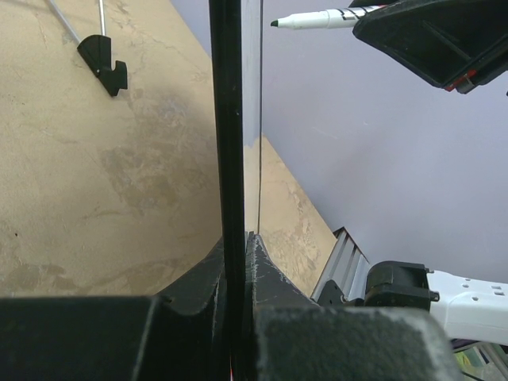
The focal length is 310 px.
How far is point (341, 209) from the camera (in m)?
0.664
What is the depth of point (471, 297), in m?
0.321
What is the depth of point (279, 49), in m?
0.623
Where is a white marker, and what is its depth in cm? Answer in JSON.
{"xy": [330, 19], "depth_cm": 17.1}
